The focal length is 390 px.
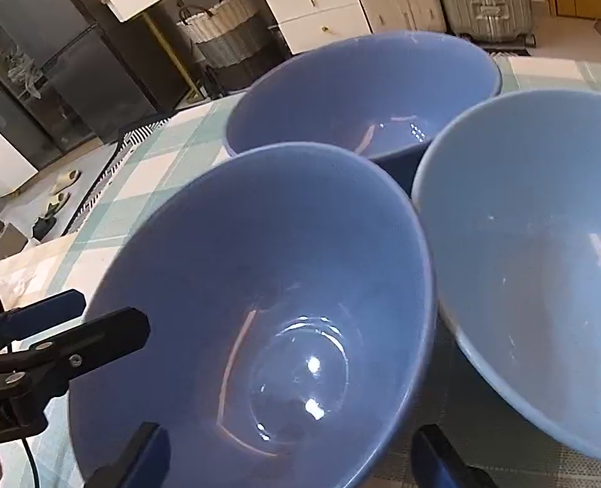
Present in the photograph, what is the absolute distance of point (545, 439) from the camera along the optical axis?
12.3 cm

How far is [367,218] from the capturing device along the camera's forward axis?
134 mm

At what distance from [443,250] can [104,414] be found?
157 millimetres

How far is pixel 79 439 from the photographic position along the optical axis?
0.131 metres

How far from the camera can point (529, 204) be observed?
148 millimetres

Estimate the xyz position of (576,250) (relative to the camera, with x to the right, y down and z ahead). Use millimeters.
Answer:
(123, -4, 143)

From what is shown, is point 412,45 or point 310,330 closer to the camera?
point 310,330

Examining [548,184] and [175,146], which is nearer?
[548,184]

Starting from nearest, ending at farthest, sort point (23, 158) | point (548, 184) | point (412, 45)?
point (548, 184) < point (412, 45) < point (23, 158)

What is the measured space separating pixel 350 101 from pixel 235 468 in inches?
9.15

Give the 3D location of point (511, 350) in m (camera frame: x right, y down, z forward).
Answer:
(0.082, 0.037, 0.130)

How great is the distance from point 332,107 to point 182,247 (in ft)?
0.482

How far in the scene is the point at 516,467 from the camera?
12.1 centimetres

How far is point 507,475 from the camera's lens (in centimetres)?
12.1

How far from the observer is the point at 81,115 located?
176.7 centimetres

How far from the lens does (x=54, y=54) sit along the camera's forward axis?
1.439 meters

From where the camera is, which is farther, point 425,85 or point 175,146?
point 175,146

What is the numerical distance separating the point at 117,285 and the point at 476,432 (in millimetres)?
181

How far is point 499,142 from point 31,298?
0.709 m

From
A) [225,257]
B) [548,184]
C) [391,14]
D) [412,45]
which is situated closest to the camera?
[548,184]

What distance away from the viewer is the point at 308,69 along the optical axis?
0.825 feet

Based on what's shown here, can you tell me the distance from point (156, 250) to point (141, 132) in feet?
5.973

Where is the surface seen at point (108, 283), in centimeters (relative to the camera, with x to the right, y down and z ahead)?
(-9.5, 1.6, 17.5)
